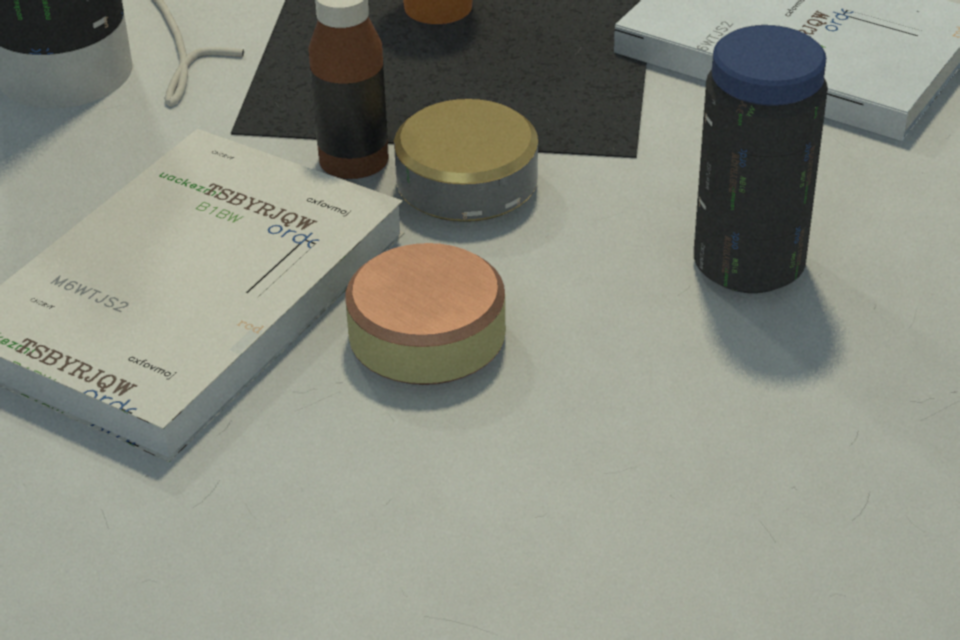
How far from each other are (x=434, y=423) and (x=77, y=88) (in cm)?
38.2

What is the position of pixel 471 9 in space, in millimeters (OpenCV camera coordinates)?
(-6, -213, 1245)

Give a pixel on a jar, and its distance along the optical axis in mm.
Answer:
(759,157), 941 mm

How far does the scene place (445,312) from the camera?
944 mm

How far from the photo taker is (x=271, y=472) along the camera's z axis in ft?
2.972

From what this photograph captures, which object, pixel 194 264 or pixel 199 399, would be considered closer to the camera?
pixel 199 399

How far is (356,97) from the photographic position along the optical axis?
41.63 inches

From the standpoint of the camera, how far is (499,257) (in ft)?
3.398

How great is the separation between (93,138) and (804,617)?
1.826ft

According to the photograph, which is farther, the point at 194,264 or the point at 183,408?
the point at 194,264

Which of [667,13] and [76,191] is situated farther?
[667,13]

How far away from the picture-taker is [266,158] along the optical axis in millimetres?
1074

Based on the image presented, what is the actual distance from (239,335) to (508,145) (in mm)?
210

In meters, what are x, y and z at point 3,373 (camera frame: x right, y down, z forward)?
(-0.251, 0.028, 0.953)

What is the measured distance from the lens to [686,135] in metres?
1.126

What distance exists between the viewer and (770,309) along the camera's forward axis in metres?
0.996

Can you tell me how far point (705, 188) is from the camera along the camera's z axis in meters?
0.978

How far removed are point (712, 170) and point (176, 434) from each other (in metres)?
0.313
